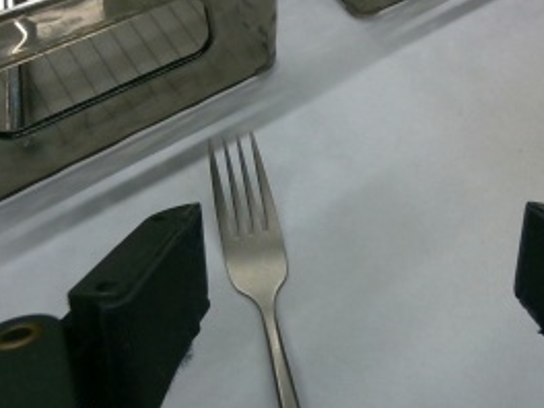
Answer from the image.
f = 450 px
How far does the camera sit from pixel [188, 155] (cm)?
It's about 19.7 cm away.
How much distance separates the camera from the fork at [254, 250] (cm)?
It's 17.8 cm away.
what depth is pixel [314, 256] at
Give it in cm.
That's 17.8 cm.
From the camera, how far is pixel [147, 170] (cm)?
Approximately 19.4 cm.
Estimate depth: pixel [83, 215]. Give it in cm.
Maybe 18.6 cm.
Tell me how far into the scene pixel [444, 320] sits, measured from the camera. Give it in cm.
The camera is 16.7 cm from pixel [444, 320].
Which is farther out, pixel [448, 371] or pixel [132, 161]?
Pixel [132, 161] is further away.
